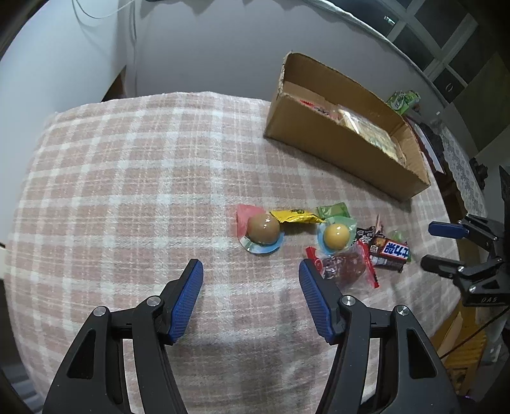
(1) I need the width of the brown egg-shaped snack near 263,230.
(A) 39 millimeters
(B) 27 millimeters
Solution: B
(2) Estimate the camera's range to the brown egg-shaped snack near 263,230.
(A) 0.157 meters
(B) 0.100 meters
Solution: A
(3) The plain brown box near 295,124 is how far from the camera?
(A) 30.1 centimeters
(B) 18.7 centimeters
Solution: B
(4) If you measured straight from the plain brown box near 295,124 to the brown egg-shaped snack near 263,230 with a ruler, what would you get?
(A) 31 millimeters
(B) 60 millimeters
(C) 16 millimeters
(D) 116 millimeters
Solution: D
